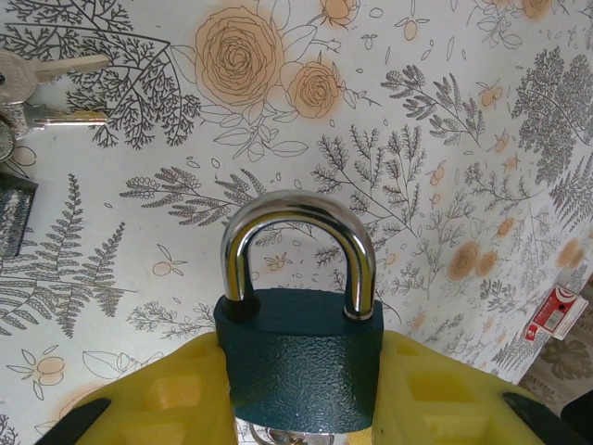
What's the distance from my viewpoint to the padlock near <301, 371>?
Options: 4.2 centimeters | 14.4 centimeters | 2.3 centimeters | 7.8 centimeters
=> 7.8 centimeters
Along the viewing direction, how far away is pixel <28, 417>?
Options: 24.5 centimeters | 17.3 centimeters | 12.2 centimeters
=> 17.3 centimeters
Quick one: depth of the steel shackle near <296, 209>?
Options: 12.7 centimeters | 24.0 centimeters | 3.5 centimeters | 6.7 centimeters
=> 6.7 centimeters
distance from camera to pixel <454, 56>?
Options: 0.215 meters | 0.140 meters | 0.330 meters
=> 0.215 meters
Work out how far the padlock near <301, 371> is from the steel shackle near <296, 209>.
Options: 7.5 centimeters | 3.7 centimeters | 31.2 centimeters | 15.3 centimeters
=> 3.7 centimeters
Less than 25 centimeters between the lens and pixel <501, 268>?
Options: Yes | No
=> No
